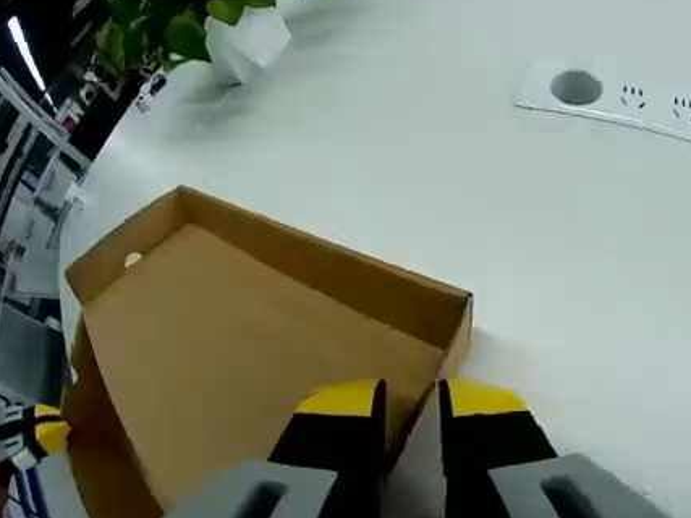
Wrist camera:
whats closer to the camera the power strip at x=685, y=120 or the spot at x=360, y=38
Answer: power strip at x=685, y=120
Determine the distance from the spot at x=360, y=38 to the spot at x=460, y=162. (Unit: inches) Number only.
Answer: 10.2
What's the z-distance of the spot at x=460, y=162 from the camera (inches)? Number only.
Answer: 8.3
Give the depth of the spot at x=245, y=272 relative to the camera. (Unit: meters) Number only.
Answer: 0.246
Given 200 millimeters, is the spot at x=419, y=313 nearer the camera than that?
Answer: yes
